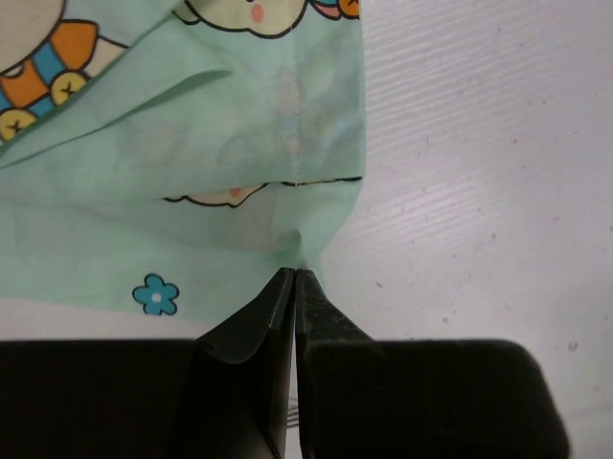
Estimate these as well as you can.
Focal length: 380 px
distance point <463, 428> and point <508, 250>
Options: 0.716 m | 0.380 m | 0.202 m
0.202 m
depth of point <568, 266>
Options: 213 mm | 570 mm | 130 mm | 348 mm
213 mm
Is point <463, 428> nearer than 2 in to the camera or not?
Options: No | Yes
Yes
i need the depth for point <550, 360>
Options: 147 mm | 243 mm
243 mm
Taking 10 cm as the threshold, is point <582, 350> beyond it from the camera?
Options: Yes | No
Yes
